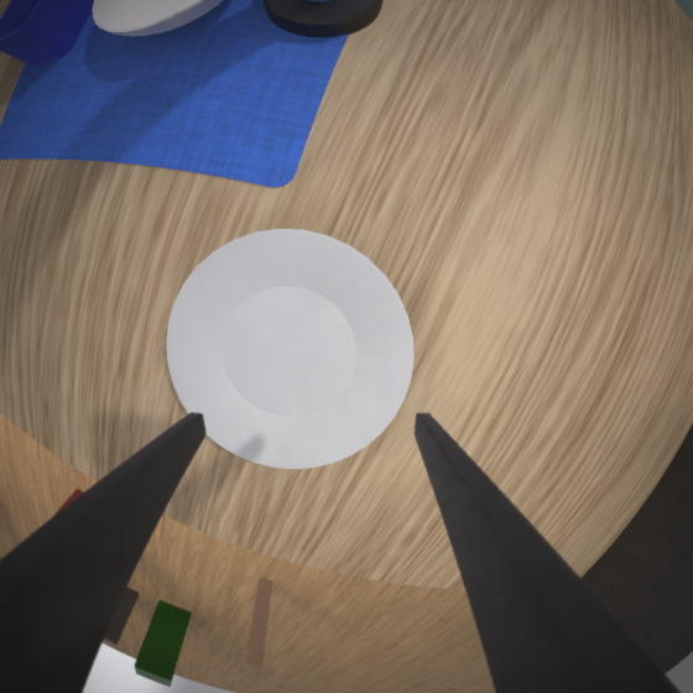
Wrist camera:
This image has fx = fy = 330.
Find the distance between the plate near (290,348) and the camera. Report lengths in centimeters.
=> 22.5 cm
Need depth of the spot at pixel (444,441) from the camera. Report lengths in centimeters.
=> 7.8 cm
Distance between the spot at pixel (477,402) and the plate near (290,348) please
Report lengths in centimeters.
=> 15.0 cm
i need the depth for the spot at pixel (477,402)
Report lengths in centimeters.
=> 24.8 cm
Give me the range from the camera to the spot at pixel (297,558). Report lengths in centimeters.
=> 28.8 cm
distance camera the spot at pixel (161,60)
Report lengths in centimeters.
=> 16.1 cm
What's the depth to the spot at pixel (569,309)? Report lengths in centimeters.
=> 23.1 cm
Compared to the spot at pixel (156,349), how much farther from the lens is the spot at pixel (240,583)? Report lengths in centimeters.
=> 119.6 cm
